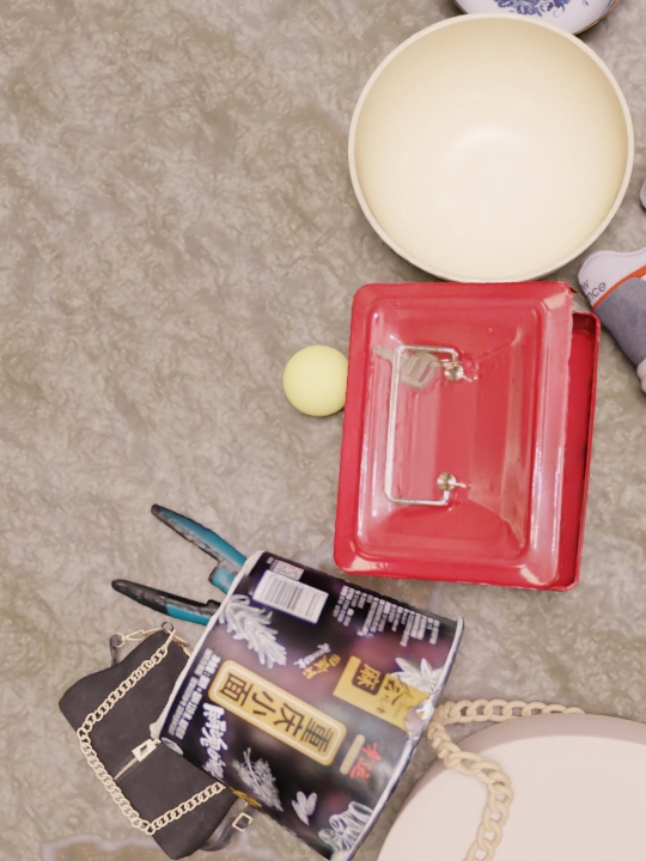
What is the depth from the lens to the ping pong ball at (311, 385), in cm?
61.8
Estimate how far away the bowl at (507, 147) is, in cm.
61.2
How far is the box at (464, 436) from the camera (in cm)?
59.2
